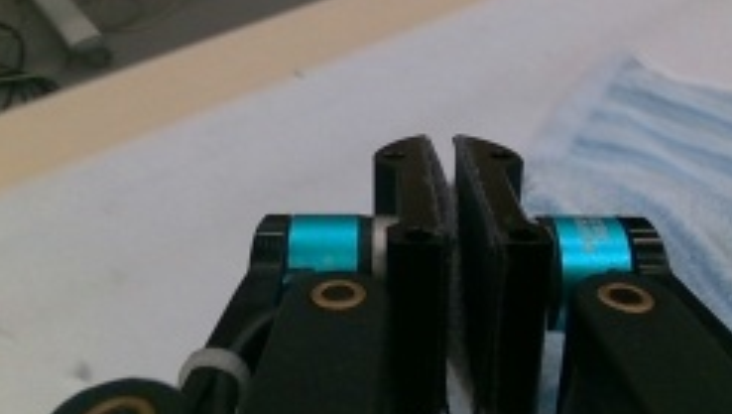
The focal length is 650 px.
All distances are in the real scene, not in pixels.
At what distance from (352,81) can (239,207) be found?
81 millimetres

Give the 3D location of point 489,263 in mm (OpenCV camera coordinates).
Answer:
(16, 7, 85)

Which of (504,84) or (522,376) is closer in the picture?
(522,376)

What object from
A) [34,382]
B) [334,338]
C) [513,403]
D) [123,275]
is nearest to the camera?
[334,338]

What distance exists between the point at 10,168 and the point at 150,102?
0.065 meters

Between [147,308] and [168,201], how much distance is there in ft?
0.149

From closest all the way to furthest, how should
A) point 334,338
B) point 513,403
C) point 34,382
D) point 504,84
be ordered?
point 334,338 < point 513,403 < point 34,382 < point 504,84

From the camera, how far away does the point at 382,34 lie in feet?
1.046

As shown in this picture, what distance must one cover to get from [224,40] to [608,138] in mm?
200

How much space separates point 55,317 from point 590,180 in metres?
0.187

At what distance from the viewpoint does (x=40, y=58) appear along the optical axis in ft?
4.703

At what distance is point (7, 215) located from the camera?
237mm

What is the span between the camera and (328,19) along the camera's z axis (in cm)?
33.9

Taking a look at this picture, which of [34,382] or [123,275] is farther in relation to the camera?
[123,275]

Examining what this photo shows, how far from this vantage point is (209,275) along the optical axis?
21.5 cm

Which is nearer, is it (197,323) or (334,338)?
(334,338)

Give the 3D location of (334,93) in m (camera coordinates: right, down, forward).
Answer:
(-0.013, -0.049, 0.274)

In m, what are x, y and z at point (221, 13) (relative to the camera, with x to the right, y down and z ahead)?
(-0.346, -0.464, 1.524)

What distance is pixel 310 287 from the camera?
2.93 inches

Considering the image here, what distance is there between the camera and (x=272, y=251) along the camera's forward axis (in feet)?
0.288

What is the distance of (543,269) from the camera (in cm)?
8.1

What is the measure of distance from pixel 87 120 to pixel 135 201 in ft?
0.241

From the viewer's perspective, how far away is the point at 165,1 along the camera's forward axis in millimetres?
1568
